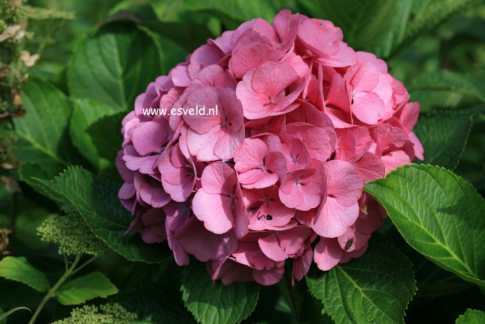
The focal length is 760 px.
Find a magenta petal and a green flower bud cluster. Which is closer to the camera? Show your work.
Magenta petal: at (334, 218), depth ≈ 41.4 cm
Green flower bud cluster: at (70, 235), depth ≈ 47.0 cm
Comparison: 41.4 < 47.0
Closer to the camera: magenta petal
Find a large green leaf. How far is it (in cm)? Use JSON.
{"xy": [102, 213], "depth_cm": 47.7}
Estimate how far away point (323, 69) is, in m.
0.44
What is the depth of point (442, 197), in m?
0.43
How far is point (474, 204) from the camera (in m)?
0.43
